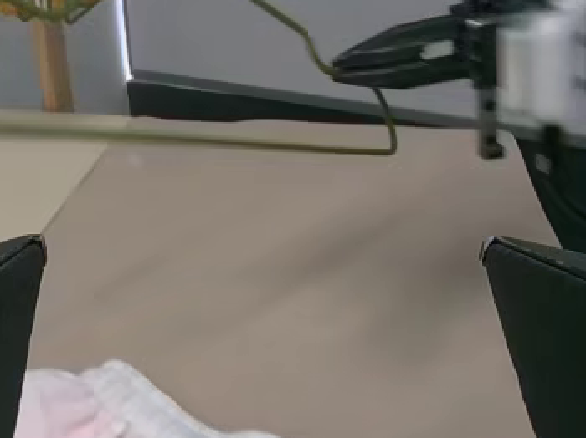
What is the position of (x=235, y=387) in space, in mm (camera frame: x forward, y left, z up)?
(373, 33, -95)

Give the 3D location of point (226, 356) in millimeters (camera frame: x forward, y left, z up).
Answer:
(393, 40, -82)

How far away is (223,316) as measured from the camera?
426 mm

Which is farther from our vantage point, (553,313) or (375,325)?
(375,325)

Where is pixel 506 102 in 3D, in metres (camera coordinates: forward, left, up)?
(0.342, -0.103, 0.057)

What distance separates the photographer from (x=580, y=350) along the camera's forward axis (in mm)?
85

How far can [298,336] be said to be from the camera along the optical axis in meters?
0.412

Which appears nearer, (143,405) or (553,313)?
(553,313)

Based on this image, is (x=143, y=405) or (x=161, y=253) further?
(x=161, y=253)

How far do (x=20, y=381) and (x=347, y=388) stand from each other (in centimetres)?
30.4

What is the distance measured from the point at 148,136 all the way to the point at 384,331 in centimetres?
34.9

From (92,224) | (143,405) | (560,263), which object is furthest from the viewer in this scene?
(92,224)

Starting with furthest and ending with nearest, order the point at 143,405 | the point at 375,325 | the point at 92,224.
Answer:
the point at 92,224 > the point at 375,325 > the point at 143,405

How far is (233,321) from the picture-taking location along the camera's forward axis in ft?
1.383

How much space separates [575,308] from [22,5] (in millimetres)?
573

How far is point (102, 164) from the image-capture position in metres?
0.620

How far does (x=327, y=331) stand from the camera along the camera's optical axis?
419 millimetres

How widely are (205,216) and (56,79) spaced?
29.2cm

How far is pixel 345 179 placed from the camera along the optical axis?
0.605 m

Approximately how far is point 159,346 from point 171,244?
120mm

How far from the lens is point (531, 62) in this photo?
327mm

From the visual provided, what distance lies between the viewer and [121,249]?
49.0 cm

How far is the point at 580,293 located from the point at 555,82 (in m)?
0.269
